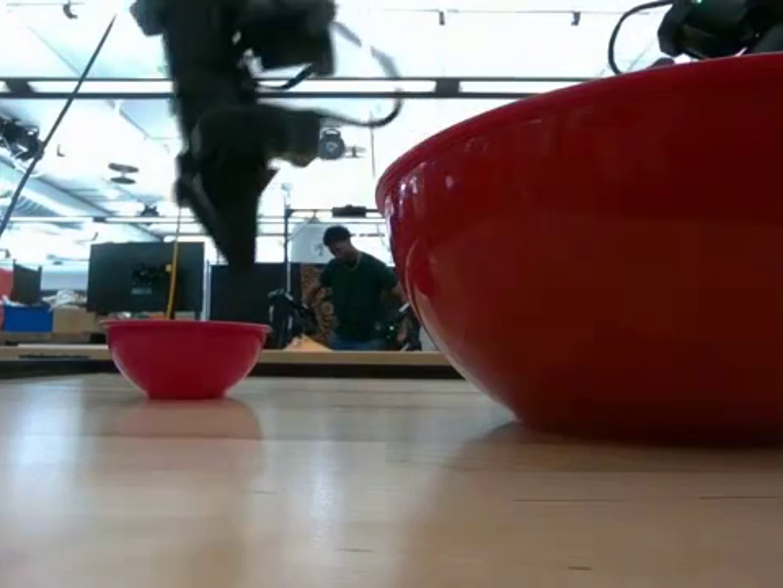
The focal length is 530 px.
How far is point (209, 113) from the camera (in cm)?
32.8
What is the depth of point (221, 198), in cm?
38.3
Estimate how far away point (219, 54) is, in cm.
39.6
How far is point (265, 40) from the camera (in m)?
0.403
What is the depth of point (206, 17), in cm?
39.4
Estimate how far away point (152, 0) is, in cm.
39.8
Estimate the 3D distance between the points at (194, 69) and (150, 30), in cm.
7.3
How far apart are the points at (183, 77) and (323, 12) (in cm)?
11.5
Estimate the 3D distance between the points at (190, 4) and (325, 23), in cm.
9.9
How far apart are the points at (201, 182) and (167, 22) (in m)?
0.131
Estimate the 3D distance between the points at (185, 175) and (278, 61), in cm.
12.6
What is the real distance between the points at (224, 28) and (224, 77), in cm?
3.9
